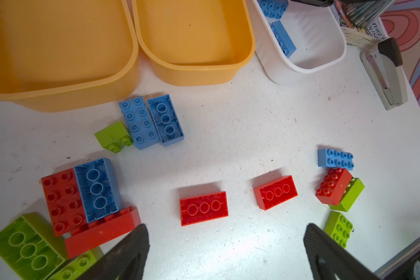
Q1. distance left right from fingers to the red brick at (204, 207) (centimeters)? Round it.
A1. 3 centimeters to the left

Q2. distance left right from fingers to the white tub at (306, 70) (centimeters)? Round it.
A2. 13 centimeters to the right

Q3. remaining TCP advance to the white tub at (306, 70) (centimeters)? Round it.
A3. 22 centimeters

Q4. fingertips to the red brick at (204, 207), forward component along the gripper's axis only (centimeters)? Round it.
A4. 10 centimeters

